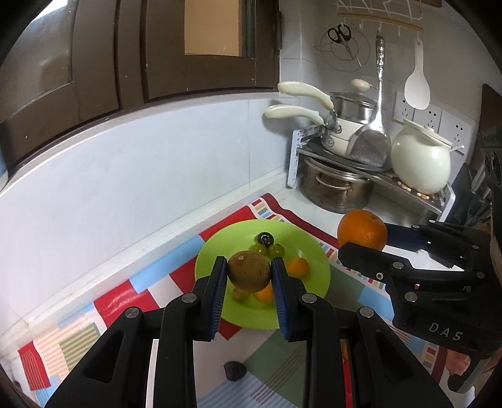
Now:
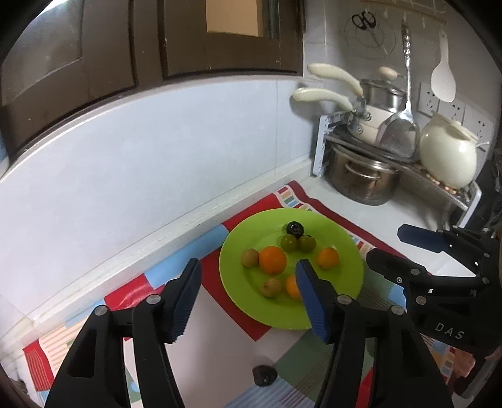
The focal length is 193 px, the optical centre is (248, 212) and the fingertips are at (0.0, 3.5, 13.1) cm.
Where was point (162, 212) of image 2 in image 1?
[144, 224]
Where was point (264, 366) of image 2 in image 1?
[234, 362]
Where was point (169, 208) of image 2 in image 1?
[151, 220]
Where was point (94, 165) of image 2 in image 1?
[86, 181]
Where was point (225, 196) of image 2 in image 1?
[202, 210]
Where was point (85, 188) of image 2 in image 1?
[78, 201]
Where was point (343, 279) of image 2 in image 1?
[310, 285]
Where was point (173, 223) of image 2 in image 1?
[154, 234]
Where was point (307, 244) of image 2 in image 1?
[276, 252]
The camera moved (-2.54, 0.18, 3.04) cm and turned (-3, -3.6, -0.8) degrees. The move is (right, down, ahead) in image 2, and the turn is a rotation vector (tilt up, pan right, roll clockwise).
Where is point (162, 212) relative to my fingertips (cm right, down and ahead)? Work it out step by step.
In image 1: (144, 224)
Lens distortion: too large to triangulate
Depth by eye ≈ 26.3 cm
Right of the camera ≈ -12.7 cm
Down from the camera ≈ 0.0 cm
Offset = (right, down, depth) - fingertips = (-12.7, 0.0, 26.3) - (0.0, 3.5, 13.1) = (-12.7, -3.5, 13.2) cm
Between the fingers? no
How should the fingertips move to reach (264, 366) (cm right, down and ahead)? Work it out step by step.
In image 1: (234, 362)
Lens distortion: too large to triangulate
Depth by eye ≈ 16.3 cm
Right of the camera ≈ 1.7 cm
Down from the camera ≈ 17.1 cm
Offset = (right, down, depth) - fingertips = (1.7, 17.1, 16.3) - (0.0, 3.5, 13.1) = (1.7, 13.6, 3.2) cm
Between the fingers? no
